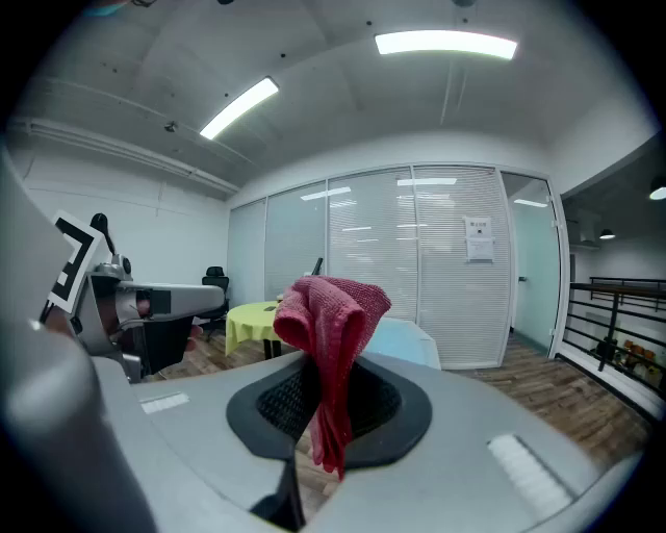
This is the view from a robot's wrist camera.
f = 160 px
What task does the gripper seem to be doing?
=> Picking up or moving a red cloth.
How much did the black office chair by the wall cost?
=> I can't tell from the photo.
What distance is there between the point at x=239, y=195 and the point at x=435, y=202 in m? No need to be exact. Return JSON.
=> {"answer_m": 3.6}
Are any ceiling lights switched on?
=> Yes, they are on.
